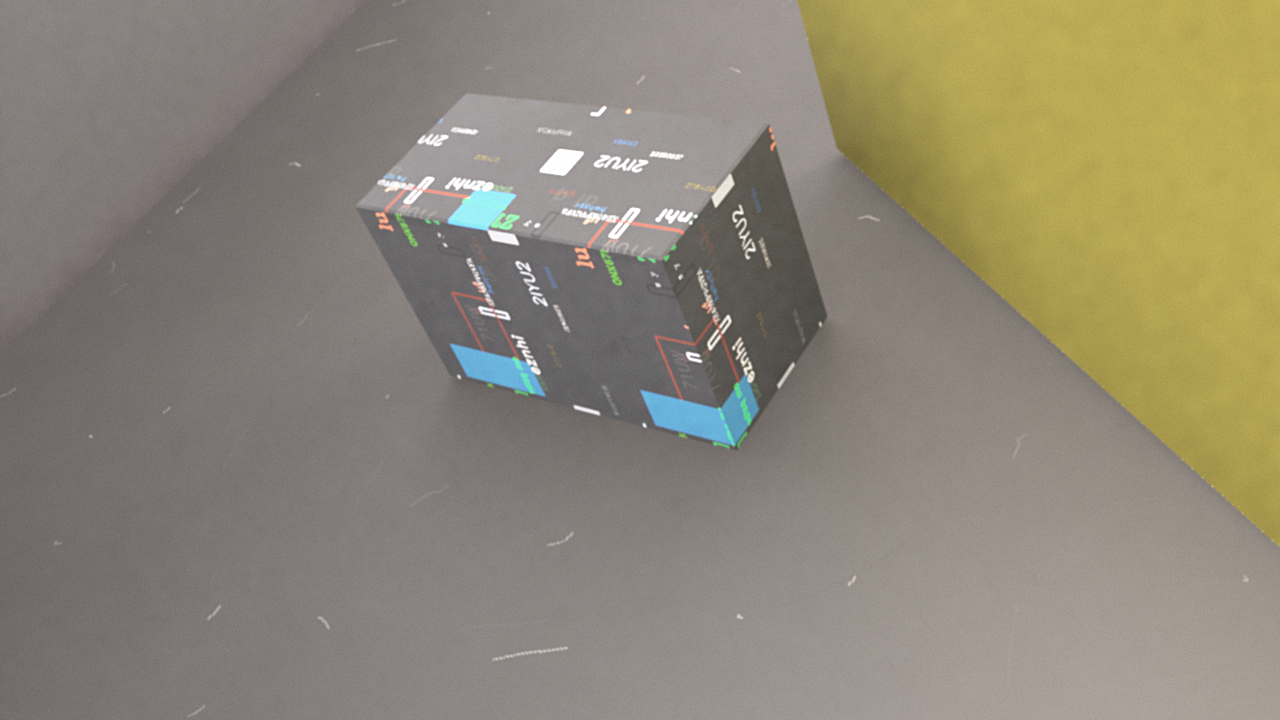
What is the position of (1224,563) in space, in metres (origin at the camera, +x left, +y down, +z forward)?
(-0.146, 0.051, 0.350)

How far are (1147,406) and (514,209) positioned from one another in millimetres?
187

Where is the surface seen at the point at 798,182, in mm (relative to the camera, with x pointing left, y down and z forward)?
(-58, -65, 517)

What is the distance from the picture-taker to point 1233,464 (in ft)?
1.137

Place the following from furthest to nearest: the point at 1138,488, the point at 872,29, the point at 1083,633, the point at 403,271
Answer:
the point at 403,271 > the point at 872,29 > the point at 1138,488 > the point at 1083,633

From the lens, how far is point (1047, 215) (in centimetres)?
37.6

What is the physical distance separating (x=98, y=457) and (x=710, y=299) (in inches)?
10.42

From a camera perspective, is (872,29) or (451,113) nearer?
(872,29)

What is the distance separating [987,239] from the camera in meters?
0.425

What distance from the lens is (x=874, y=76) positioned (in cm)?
44.7

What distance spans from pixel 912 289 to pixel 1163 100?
0.549 ft

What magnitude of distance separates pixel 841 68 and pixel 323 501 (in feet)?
0.745

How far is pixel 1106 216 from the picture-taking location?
344 mm

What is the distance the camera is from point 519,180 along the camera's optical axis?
16.83 inches

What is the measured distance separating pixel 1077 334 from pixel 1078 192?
0.058 meters

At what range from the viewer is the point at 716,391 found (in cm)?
41.2

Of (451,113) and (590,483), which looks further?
(451,113)

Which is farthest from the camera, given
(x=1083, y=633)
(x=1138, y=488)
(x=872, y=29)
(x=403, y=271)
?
(x=403, y=271)

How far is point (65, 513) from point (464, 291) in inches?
7.21

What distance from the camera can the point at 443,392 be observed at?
494mm

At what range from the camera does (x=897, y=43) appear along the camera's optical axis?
0.415 metres

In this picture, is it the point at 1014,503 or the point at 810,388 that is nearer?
the point at 1014,503

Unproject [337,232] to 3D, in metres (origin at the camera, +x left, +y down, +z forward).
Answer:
(0.128, -0.054, 0.593)
